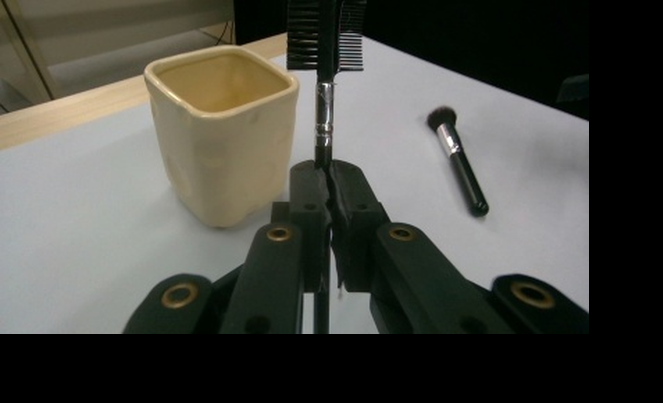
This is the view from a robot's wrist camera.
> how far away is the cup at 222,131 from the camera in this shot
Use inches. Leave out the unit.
6.6
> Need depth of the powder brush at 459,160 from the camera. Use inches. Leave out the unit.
12.5
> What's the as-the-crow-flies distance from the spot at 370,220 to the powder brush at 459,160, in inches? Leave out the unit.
11.3
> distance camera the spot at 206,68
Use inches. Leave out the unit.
8.9
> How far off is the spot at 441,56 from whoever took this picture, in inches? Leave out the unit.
35.9
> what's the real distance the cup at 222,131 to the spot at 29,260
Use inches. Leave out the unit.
6.5
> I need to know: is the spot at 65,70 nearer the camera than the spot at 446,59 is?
No
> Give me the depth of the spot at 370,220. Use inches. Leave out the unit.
3.0
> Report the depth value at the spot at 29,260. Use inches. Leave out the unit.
7.9
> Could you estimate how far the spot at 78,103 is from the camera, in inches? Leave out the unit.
14.4
